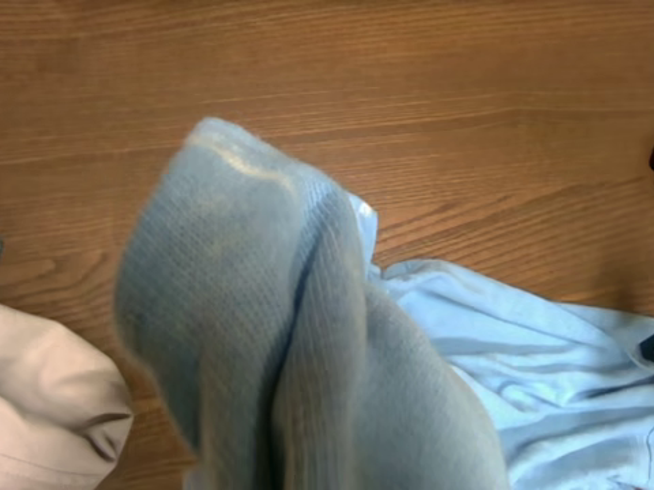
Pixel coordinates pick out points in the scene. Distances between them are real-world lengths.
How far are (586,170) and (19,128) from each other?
0.58 m

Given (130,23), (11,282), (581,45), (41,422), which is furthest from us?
(581,45)

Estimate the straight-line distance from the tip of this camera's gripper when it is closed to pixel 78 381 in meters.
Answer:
0.25

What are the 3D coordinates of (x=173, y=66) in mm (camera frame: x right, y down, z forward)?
(-147, -173, 432)

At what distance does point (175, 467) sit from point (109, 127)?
0.29m

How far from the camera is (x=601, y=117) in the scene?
1.740ft

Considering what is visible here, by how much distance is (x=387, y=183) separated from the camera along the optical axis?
445 millimetres

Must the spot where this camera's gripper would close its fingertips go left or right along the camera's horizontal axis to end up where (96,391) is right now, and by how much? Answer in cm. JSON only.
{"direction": "left", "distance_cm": 14.8}

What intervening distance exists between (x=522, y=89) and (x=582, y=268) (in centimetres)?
22.2

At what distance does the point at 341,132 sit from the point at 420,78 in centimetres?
12.1

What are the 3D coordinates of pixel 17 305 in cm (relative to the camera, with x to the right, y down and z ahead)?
(-24.0, 4.7, 35.1)

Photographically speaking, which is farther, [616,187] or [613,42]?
[613,42]

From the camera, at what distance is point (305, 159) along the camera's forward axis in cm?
43.4

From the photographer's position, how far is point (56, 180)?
1.252 ft

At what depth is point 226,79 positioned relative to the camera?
0.44m

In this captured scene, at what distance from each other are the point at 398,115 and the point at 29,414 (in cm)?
40.1

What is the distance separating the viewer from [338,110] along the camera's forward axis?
456mm

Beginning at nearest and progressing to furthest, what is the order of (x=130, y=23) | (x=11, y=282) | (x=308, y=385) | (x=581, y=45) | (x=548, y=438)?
(x=308, y=385) < (x=11, y=282) < (x=548, y=438) < (x=130, y=23) < (x=581, y=45)

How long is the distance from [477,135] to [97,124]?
38.1 cm

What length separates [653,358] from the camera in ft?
1.23

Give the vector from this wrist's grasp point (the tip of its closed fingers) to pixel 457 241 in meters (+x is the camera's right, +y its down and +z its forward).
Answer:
(0.129, -0.037, 0.349)

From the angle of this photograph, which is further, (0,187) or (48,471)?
(0,187)

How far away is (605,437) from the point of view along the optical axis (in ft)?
1.30

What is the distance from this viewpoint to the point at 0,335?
0.872ft

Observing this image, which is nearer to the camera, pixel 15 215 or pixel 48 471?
pixel 48 471

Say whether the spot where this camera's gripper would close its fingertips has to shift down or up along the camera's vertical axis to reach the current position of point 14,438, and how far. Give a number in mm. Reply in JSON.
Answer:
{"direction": "down", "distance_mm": 72}

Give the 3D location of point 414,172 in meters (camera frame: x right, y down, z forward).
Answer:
(0.091, -0.075, 0.455)
